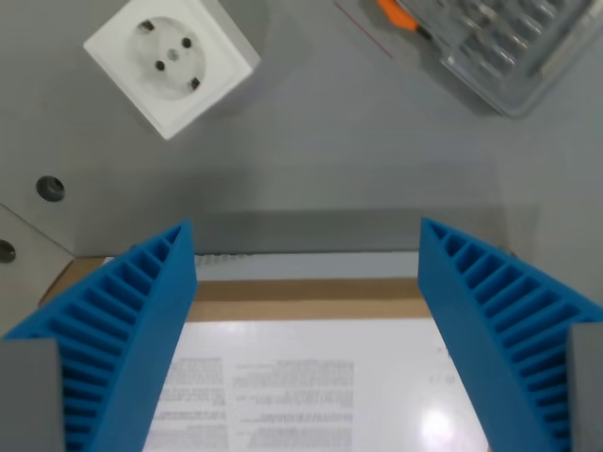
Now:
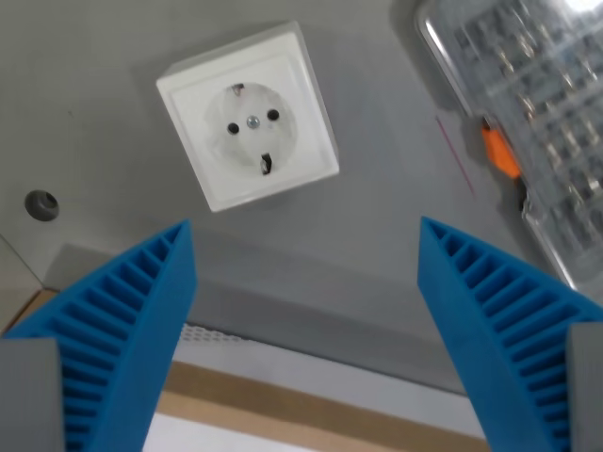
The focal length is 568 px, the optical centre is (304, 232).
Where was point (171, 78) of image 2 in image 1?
[94, 37]
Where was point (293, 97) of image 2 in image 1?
[189, 18]
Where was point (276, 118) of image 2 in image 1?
[190, 44]
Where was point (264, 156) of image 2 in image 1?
[193, 81]
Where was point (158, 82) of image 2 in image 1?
[85, 44]
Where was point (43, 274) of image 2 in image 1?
[72, 246]
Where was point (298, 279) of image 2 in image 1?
[274, 187]
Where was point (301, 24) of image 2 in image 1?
out of view
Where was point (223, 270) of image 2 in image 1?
[210, 199]
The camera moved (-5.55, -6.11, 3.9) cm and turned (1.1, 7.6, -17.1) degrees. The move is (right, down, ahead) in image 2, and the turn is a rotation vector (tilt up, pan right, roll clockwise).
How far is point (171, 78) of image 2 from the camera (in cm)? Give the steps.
Match in image 1: (94, 37)
Lens distortion: small
With the camera's turn undone = (94, 37) rotated by (-1.1, -7.6, 17.1) degrees = (77, -28)
Parallax in y = -28 − 78 = -106 px
Pixels from centre = -28 − 232 = -260 px
Depth = (focal length × move down − pixels from centre × move ahead) ÷ parallax = (568 × (-6.11) − (-260) × 3.9) ÷ (-106) = (-3470.48 − (-1014)) ÷ (-106) = -2456.48 ÷ (-106) = 23.2 cm
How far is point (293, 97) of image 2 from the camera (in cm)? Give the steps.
Match in image 1: (189, 18)
Lens distortion: small
With the camera's turn undone = (189, 18) rotated by (-1.1, -7.6, 17.1) degrees = (179, -12)
Parallax in x = 179 − 293 = -114 px
Pixels from centre = 179 − 304 = -125 px
Depth = (focal length × move right − pixels from centre × move ahead) ÷ parallax = (568 × (-5.55) − (-125) × 3.9) ÷ (-114) = (-3152.4 − (-487.5)) ÷ (-114) = -2664.9 ÷ (-114) = 23.4 cm
